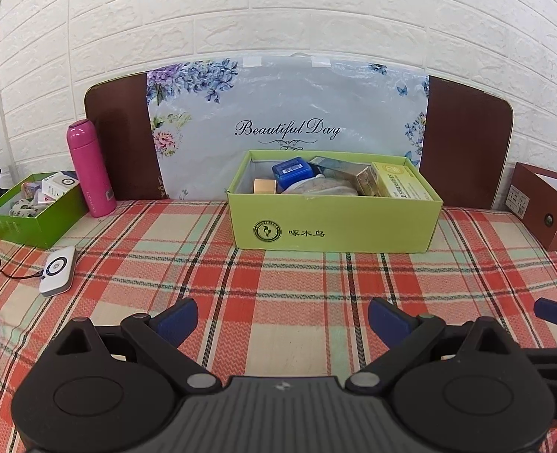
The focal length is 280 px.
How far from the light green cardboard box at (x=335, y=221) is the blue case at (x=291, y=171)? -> Approx. 11.5 centimeters
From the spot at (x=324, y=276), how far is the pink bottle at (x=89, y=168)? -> Approx. 45.5 centimeters
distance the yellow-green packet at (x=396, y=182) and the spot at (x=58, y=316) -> Approx. 49.7 centimeters
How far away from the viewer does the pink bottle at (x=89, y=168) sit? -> Approx. 42.7 centimeters
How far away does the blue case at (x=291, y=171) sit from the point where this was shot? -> Approx. 40.9 centimeters
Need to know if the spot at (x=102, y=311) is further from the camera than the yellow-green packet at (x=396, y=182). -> No
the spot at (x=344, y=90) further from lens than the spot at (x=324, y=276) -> Yes
